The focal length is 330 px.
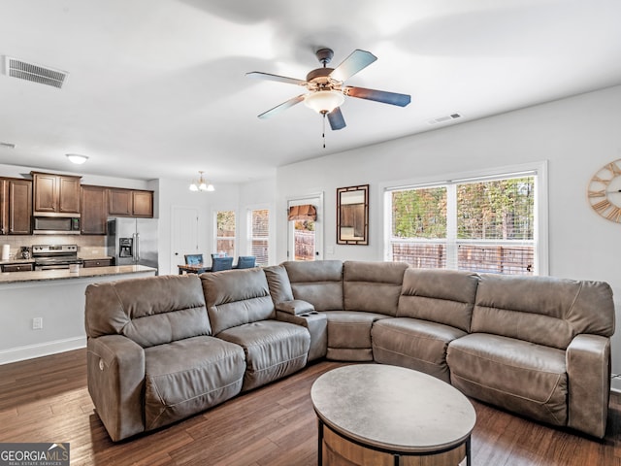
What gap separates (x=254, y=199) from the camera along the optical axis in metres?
7.91

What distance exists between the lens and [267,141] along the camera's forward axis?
180 inches

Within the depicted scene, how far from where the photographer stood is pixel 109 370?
2105 millimetres

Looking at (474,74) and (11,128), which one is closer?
(474,74)

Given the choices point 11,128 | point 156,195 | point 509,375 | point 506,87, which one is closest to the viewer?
point 509,375

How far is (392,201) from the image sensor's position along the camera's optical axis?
468 cm

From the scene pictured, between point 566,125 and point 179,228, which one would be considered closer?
point 566,125

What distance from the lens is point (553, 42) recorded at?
2254 mm

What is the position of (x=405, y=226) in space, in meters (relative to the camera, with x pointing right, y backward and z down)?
(1.31, -4.52, -0.09)

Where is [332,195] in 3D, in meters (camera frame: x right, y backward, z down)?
(0.36, -5.32, -0.61)

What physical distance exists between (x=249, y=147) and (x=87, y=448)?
3.89m

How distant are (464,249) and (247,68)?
3126 mm

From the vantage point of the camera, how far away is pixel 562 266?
323 centimetres

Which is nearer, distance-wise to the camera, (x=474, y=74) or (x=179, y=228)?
(x=474, y=74)

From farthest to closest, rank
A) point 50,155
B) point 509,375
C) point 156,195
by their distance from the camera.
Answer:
point 156,195
point 50,155
point 509,375

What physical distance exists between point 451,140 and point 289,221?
3099 millimetres

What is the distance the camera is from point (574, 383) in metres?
2.19

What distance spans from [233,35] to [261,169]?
14.3 feet

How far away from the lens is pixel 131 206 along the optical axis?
736 centimetres

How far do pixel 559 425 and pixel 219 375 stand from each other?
8.01 ft

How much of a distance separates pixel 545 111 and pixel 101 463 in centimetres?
466

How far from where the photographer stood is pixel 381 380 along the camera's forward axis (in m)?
2.05

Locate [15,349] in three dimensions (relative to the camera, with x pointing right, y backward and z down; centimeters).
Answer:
(-310, -343, 123)
